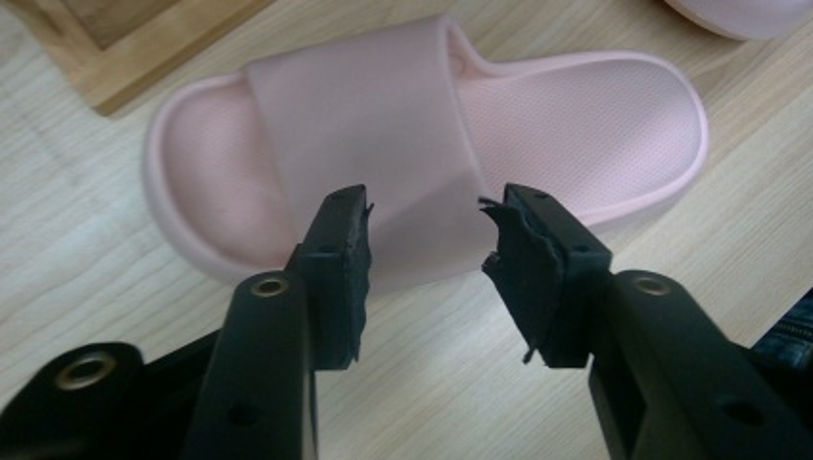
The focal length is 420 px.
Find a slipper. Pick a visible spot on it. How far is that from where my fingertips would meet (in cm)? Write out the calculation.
Where the fingertips would meet: at (425, 212), depth: about 10.8 cm
Slipper: at (545, 125), depth: about 19.1 cm
Forward = object depth - fingertip depth = 19.1 - 10.8 = 8.3 cm
Right of the fingertips: about 5.9 cm
Down from the fingertips: about -4.4 cm
Straight-line distance = sqrt(forward^2 + right^2 + down^2) = sqrt(8.3^2 + 5.9^2 + (-4.4)^2) = 11.1 cm
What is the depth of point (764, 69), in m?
0.23
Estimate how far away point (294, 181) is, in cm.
17.4
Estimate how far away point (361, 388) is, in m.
0.20
